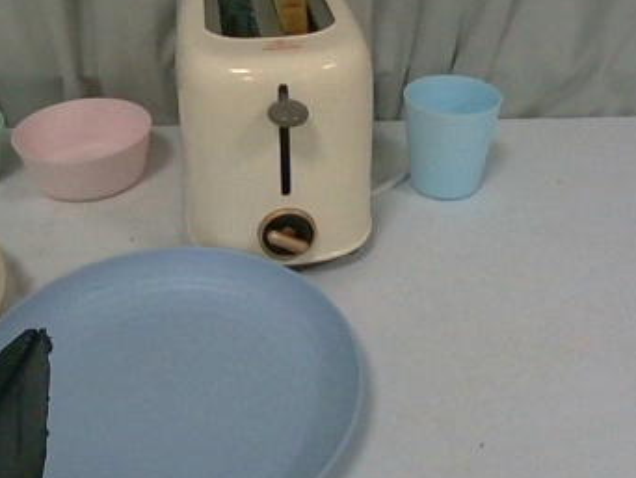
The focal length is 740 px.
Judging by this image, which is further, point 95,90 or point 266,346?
point 95,90

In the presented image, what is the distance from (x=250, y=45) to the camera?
1.506 feet

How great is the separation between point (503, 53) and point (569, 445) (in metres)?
0.383

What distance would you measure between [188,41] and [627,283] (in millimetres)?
346

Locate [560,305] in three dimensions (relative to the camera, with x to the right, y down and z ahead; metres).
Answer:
(0.163, 0.044, 0.518)

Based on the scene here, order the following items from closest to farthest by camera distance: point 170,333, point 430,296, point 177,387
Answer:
1. point 177,387
2. point 170,333
3. point 430,296

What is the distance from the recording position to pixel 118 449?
1.319ft

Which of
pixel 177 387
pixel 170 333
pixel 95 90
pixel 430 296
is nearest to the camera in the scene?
pixel 177 387

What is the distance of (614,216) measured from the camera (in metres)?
0.604

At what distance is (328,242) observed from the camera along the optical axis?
0.522 meters

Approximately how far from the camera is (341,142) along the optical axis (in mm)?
485

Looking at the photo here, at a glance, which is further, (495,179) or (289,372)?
(495,179)

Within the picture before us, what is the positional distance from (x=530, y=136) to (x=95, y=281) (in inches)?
16.98

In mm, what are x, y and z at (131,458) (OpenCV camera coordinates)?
(-99, 116, 397)

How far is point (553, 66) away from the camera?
68.7cm

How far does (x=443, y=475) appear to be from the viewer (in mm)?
403

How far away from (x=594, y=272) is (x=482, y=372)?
141 millimetres

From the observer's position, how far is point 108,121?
26.03 inches

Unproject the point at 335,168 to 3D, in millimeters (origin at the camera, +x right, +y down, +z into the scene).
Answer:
(11, -47, 492)

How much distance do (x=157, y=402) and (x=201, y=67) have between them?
20.3 cm

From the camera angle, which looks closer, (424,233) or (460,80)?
(424,233)

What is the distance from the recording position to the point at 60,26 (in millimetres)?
619

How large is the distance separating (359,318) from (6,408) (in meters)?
0.422
